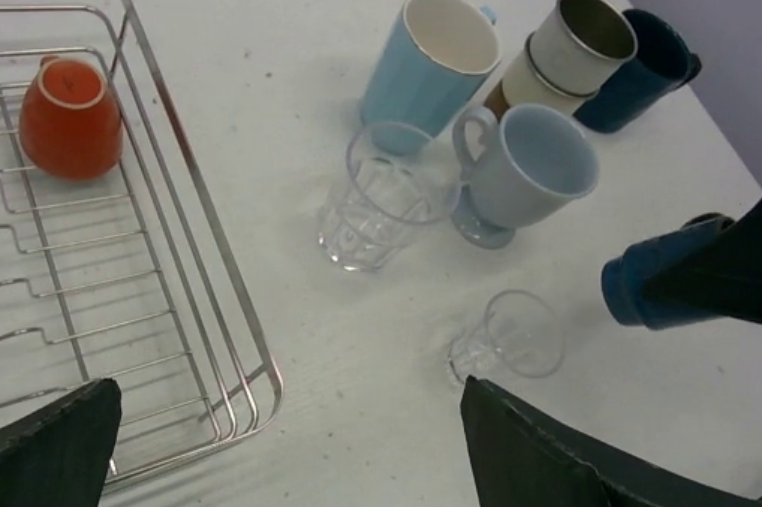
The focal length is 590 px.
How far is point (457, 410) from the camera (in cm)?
43.3
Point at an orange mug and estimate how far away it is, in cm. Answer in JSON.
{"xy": [71, 118], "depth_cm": 34.1}
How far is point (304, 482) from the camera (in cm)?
37.9
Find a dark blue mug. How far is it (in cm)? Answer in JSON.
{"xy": [662, 66], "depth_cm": 59.2}
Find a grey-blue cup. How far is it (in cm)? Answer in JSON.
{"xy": [409, 72], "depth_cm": 42.9}
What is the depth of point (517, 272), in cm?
50.3
